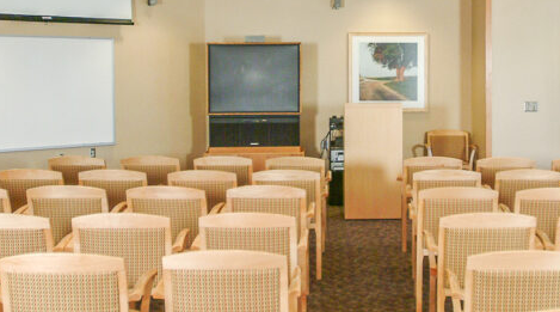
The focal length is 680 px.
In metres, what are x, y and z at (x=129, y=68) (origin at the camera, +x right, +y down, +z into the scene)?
(-2.15, -1.27, 10.17)

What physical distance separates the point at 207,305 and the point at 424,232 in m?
2.21

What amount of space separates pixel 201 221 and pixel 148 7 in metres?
6.82

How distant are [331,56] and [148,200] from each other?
609cm

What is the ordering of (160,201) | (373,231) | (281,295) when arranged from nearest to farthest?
(281,295) < (160,201) < (373,231)

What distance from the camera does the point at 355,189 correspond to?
8.30 m

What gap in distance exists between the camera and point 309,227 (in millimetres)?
5956

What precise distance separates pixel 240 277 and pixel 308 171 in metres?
3.31

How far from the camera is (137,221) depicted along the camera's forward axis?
4.09m

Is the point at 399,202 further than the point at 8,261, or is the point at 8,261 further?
the point at 399,202

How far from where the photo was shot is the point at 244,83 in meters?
10.3

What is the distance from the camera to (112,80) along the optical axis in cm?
1003

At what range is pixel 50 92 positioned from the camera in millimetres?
9557

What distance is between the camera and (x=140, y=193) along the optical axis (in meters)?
5.29

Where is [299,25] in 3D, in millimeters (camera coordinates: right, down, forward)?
(305, -2063, 10781)

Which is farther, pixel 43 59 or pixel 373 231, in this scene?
pixel 43 59

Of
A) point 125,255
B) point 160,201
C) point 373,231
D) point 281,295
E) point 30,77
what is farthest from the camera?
point 30,77

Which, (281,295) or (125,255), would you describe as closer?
(281,295)

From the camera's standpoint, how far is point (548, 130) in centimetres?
977

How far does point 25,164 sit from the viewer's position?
31.0 ft

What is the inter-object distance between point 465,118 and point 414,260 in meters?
5.24

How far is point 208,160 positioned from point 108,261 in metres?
4.08

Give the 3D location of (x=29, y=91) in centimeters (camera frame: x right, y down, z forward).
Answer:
(-324, -86, 940)
